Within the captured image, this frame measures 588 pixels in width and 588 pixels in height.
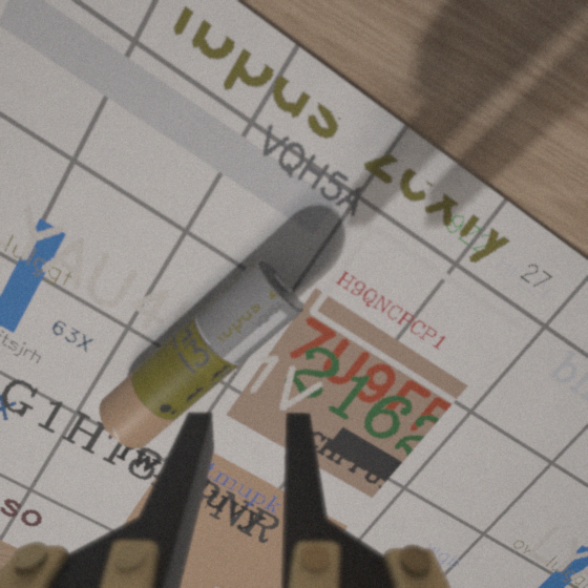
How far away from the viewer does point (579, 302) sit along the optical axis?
156 millimetres

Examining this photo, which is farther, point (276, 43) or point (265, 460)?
point (265, 460)

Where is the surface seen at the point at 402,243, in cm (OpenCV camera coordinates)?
(3.5, -1.6, 15.0)

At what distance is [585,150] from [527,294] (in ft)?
0.153

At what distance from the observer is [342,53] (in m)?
0.135

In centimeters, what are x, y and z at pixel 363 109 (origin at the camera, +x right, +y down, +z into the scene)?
(2.0, -5.4, 13.9)

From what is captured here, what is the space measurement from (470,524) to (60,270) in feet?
0.576

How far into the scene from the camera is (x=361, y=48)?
5.31 inches

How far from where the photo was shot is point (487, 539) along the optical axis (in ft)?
0.605

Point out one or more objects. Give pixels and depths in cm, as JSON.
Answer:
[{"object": "battery", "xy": [200, 355], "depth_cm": 13.8}]

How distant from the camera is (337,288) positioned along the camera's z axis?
0.154 meters

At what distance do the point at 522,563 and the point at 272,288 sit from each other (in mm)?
156

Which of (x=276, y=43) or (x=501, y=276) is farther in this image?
(x=501, y=276)

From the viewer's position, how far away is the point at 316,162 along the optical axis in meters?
0.143

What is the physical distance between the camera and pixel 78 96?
0.137 m

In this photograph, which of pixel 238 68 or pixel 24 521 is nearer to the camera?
pixel 238 68

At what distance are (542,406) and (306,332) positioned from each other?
8.9cm

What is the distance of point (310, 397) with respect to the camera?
0.166 meters
